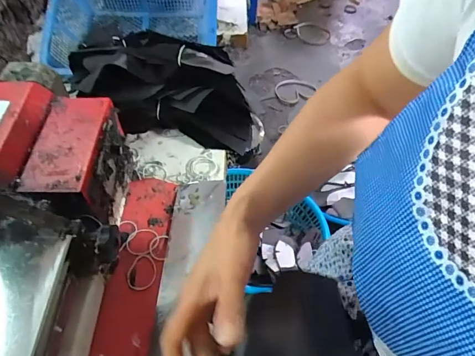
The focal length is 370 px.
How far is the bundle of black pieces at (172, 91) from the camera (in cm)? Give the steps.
Edge pixels: (70, 68), (247, 102)
Actual size ~ 35.9 cm
Size in pixels = sqrt((247 - 70)**2 + (102 - 68)**2) = 180 px
Depth = focal length * actual size / size in pixels = 370 * 35.9 / 180 = 73.8 cm
